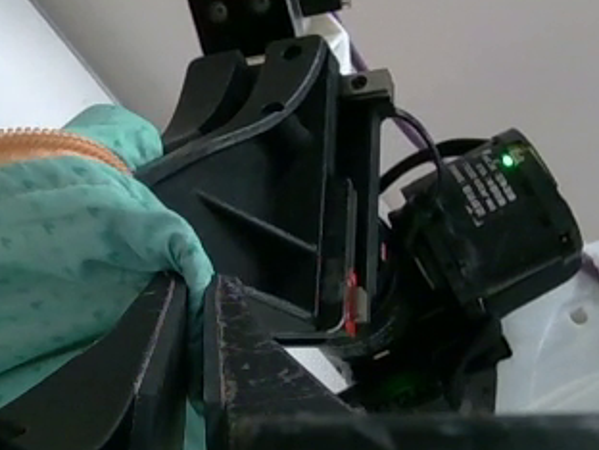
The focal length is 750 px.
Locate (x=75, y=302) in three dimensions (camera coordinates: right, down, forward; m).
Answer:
(-0.042, 0.014, 0.136)

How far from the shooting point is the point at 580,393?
0.373 m

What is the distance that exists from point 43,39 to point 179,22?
0.500ft

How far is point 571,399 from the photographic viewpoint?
0.372 metres

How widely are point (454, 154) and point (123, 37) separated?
0.625 metres

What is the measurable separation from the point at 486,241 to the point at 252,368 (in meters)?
0.215

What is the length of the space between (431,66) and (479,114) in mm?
67

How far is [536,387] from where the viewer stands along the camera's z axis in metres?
0.362

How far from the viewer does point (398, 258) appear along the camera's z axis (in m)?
0.308

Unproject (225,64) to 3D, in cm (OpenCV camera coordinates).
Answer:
(-2.6, -5.7, 26.3)

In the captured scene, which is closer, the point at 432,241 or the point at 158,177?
the point at 158,177

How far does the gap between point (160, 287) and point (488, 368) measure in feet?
0.804

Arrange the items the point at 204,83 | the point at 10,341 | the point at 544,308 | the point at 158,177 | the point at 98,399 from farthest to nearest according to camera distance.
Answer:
the point at 544,308
the point at 204,83
the point at 158,177
the point at 10,341
the point at 98,399

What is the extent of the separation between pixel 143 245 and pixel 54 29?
2.619 feet

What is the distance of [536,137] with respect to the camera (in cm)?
75.1

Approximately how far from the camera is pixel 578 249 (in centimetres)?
30.5

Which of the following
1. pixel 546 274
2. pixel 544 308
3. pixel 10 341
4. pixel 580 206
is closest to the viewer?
pixel 10 341

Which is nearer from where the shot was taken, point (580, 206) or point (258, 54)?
point (258, 54)

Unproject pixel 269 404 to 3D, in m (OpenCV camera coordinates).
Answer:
(-0.003, 0.019, 0.082)

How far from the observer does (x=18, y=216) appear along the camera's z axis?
0.130 m

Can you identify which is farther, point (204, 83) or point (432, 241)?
point (432, 241)

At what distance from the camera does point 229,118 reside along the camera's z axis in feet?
0.806

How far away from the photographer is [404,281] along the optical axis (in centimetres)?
31.3
